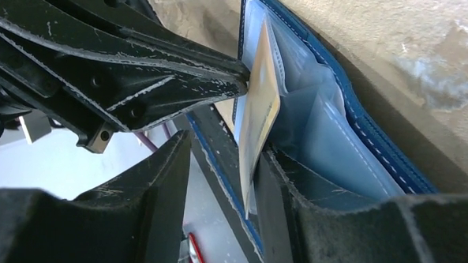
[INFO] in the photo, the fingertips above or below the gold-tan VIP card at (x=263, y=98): Below
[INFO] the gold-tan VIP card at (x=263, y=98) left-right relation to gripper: Right
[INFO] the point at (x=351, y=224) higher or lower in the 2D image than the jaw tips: Lower
